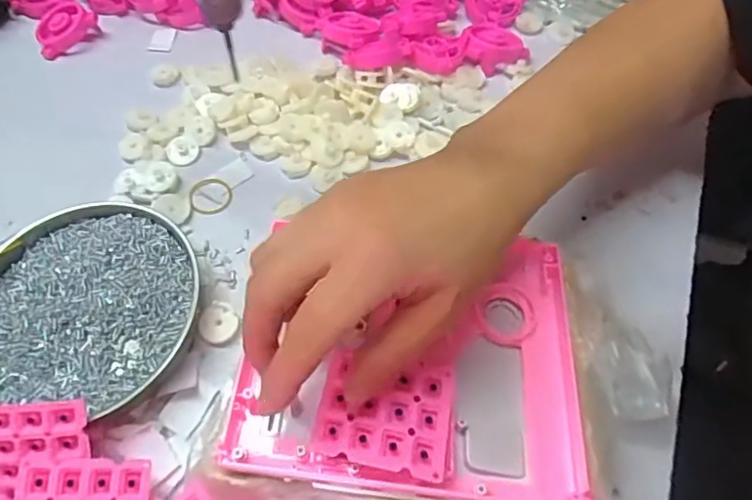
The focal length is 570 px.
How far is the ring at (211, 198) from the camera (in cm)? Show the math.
Edges: (188, 196), (233, 196)
True span ≈ 3.1 cm
Apparent span = 233 − 188 = 45 px
Distance from the camera = focal length × true span ÷ apparent span = 570 × 3.1 ÷ 45 = 39.3 cm
